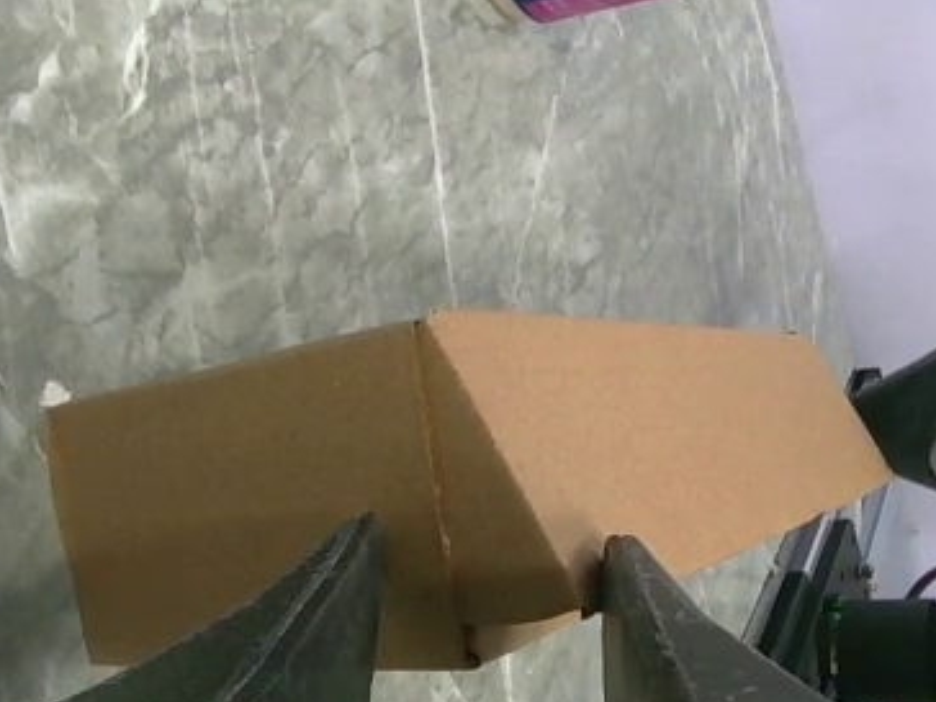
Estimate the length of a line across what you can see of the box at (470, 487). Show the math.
Real span ≈ 5.0 cm
Edges: (430, 318), (509, 648)
Span in pixels = √((509 − 430)² + (648 − 318)²) = 339 px
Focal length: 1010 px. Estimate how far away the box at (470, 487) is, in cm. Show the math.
Distance = focal length × real span ÷ span in pixels = 1010 × 5.0 ÷ 339 = 14.9 cm
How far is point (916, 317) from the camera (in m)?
0.740
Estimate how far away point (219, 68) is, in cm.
23.9
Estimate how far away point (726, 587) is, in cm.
48.0
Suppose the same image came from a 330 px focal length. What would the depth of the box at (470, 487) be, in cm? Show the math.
Distance = focal length × real span ÷ span in pixels = 330 × 5.0 ÷ 339 = 4.9 cm
